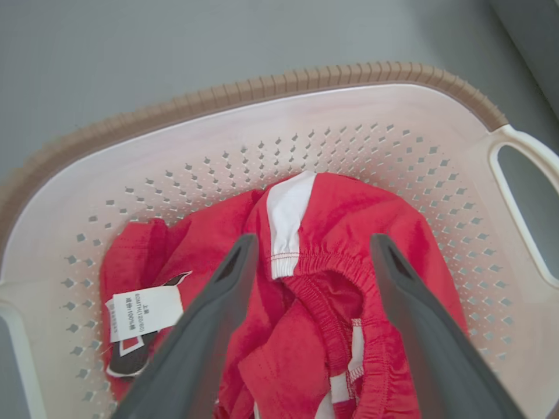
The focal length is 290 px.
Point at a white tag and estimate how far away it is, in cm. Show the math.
Position in the image: (149, 310)
Opposite edges: (140, 290), (148, 333)
Size in the image = sqrt((148 - 140)^2 + (333 - 290)^2) = 44 px
Actual size: about 2.5 cm
Distance from the camera = focal length * actual size / size in the image = 290 * 2.5 / 44 = 16.5 cm
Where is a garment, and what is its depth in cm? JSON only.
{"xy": [317, 365], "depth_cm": 19.9}
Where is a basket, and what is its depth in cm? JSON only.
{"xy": [389, 124], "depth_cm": 21.1}
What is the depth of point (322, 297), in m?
0.209
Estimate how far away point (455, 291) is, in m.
0.238
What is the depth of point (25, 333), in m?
0.122
